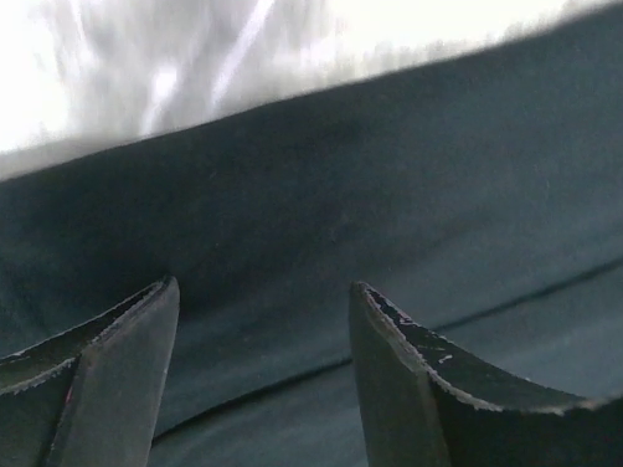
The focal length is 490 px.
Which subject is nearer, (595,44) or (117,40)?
(117,40)

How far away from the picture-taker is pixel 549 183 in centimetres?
17.5

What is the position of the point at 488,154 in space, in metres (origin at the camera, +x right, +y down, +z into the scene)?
(0.057, -0.026, 0.161)

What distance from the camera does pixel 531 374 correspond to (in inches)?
9.43

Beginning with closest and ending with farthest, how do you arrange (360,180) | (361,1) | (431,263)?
(361,1) → (360,180) → (431,263)

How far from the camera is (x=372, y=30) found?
0.426 ft

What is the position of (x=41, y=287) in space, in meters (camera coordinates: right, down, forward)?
(-0.075, 0.015, 0.129)

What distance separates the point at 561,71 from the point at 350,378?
13.6cm

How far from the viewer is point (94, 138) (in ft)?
0.38

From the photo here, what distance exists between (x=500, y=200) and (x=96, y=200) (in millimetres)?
131

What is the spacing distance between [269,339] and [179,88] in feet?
0.30

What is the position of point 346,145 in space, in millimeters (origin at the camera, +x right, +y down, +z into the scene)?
(10, -25, 142)

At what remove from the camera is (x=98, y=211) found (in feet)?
0.41

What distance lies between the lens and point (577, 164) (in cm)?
17.5

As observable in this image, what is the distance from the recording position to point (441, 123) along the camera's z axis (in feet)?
0.49

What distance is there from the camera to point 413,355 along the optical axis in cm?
8.9

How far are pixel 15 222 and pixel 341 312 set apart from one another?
10.9 cm

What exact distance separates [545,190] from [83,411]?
0.529ft

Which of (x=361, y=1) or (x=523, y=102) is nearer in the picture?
(x=361, y=1)

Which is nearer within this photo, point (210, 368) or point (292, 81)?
point (292, 81)

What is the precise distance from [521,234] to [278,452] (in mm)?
138

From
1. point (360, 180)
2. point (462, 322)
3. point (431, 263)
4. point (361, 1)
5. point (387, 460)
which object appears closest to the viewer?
point (387, 460)

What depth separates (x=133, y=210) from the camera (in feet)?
0.42
